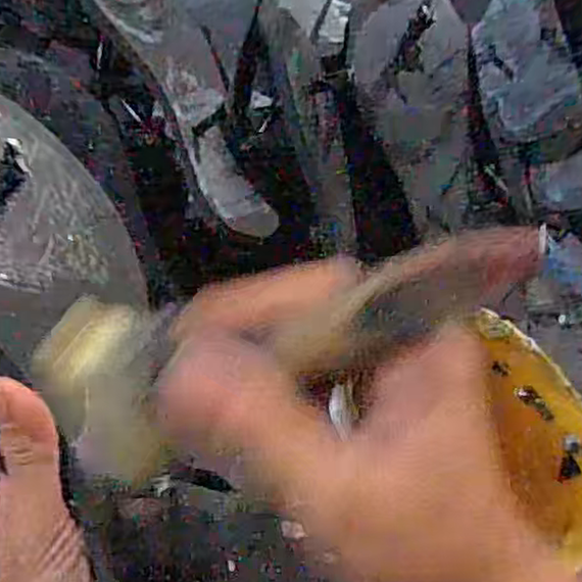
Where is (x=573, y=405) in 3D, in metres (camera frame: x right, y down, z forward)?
(0.185, 0.078, 0.454)

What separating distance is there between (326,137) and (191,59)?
0.11 m

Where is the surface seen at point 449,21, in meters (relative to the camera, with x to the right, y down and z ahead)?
(0.115, -0.191, 0.534)

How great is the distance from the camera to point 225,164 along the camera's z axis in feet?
1.52

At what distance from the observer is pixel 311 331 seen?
0.21 m

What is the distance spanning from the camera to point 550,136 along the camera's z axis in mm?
549

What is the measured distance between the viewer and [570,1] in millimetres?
534

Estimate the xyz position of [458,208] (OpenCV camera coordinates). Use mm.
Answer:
(128, -59, 545)

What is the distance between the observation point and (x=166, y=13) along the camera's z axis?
49.7cm

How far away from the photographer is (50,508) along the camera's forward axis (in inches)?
9.94

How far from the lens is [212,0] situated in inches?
20.22

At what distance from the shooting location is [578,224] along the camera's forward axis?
1.899 ft

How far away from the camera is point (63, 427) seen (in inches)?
10.21
